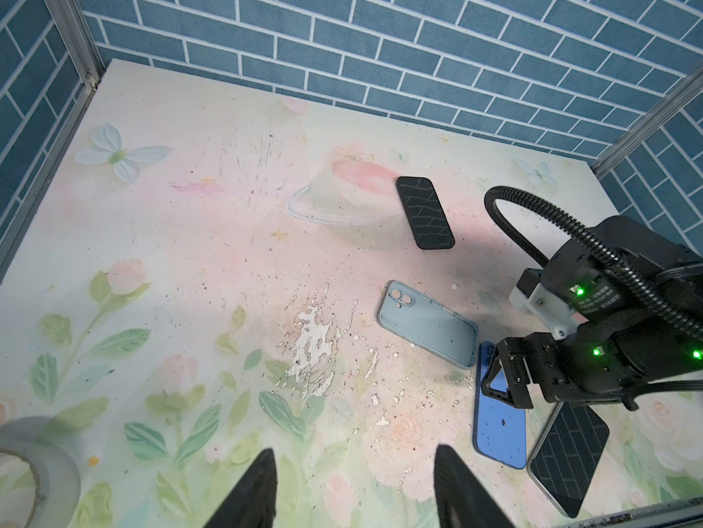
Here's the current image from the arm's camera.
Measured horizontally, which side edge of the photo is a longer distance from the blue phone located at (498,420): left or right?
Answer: left
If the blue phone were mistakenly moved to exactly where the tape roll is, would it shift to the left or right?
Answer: left
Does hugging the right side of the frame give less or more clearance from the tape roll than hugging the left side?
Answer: more
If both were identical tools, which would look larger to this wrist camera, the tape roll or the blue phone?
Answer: the tape roll
